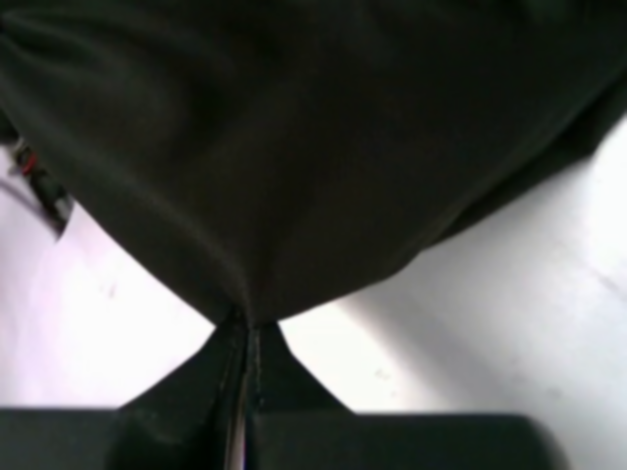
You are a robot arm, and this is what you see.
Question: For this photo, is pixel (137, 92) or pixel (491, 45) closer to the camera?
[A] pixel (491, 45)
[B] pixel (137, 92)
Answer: [B]

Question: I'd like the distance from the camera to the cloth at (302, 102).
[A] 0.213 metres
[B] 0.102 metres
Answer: [A]

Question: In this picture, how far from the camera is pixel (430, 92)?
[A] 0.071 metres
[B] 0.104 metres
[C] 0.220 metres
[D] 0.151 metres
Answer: [C]

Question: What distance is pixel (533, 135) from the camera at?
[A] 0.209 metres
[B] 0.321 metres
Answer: [A]

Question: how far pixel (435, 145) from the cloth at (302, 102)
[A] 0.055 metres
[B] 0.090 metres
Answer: [A]

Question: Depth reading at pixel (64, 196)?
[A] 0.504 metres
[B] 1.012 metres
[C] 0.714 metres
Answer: [A]

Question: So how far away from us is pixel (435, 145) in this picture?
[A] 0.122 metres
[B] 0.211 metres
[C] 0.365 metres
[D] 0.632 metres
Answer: [B]

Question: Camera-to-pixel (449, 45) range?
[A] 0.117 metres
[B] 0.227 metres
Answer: [B]

